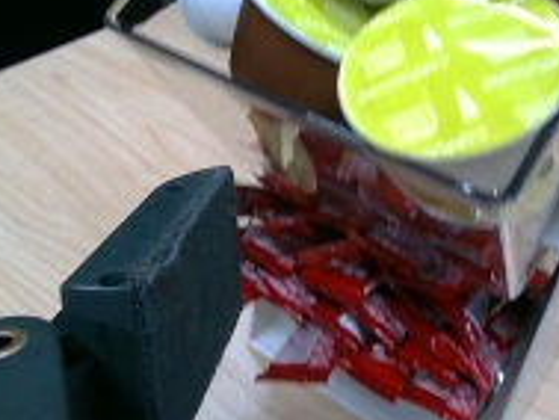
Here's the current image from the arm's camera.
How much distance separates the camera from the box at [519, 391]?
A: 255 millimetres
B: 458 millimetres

A: 255 millimetres

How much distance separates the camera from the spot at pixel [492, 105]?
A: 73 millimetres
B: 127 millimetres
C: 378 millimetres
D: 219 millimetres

B: 127 millimetres

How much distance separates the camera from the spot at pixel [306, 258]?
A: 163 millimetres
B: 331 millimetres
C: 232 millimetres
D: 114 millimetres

C: 232 millimetres

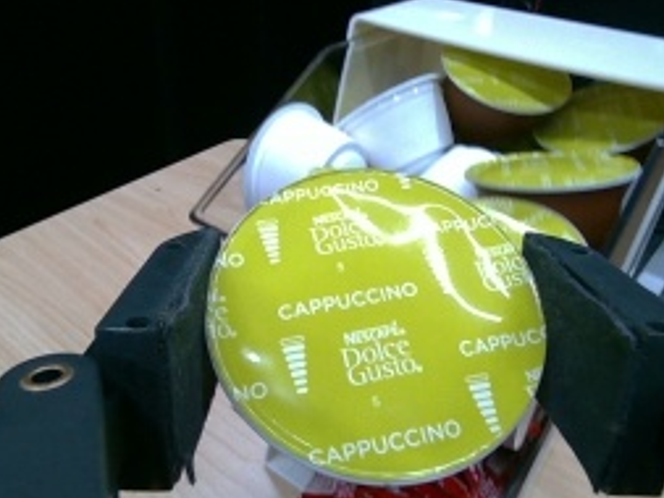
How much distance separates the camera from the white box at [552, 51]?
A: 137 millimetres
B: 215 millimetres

B: 215 millimetres

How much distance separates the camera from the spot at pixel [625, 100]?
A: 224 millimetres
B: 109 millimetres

A: 224 millimetres

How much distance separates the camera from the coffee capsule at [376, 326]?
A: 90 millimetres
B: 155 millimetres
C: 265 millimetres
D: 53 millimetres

A: 90 millimetres

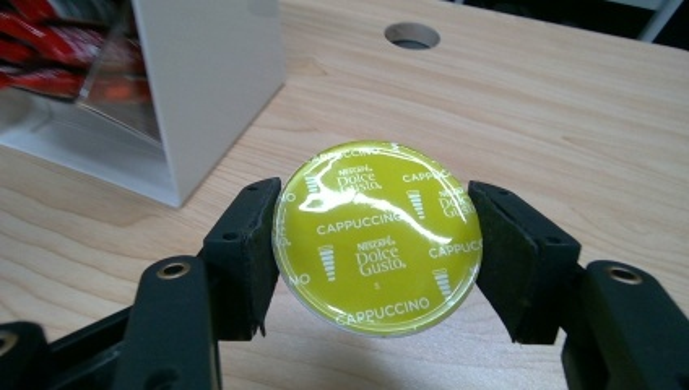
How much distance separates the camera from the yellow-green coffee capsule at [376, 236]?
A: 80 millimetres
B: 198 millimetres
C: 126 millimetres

A: 80 millimetres

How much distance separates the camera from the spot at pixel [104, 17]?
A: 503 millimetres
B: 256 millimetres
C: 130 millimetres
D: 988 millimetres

C: 130 millimetres

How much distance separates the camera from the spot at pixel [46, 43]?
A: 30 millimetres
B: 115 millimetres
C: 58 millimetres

B: 115 millimetres

